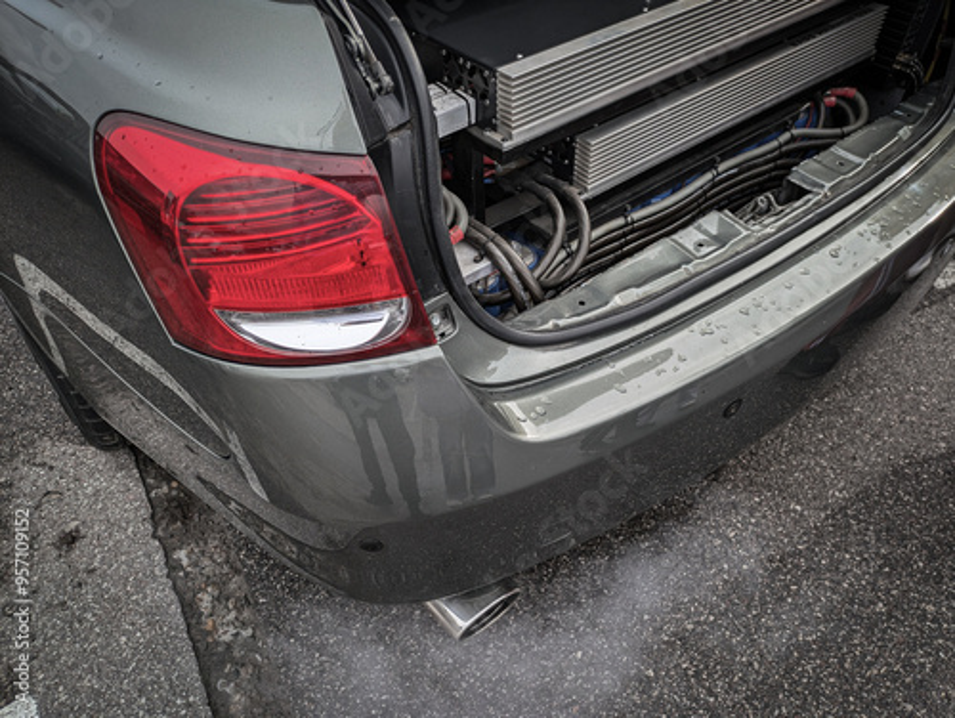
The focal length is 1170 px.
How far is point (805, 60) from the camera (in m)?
1.74
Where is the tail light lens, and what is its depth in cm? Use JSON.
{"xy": [260, 245], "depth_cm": 107.6}
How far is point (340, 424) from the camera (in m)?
1.13
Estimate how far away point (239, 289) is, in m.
1.09
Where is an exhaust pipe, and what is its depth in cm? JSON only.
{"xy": [474, 608], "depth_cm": 143.1}
